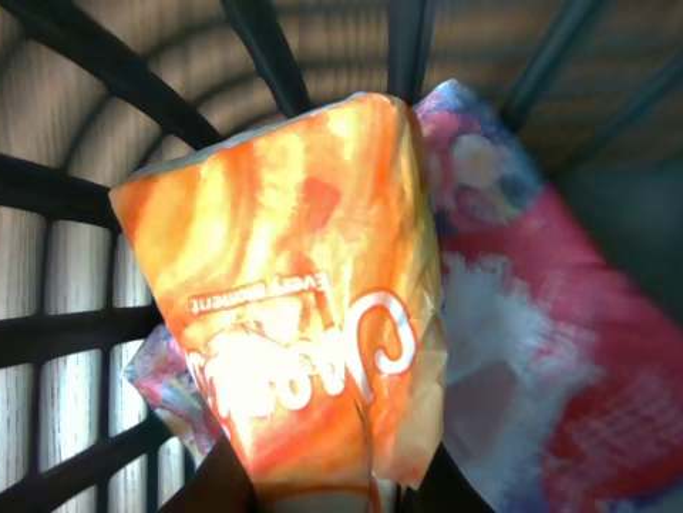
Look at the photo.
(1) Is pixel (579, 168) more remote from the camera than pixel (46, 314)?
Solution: Yes.
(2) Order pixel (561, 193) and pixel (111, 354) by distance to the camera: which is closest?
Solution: pixel (111, 354)
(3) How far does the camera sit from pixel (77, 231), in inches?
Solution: 4.3
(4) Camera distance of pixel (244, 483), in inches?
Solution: 2.4
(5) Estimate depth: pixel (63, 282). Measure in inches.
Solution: 4.2
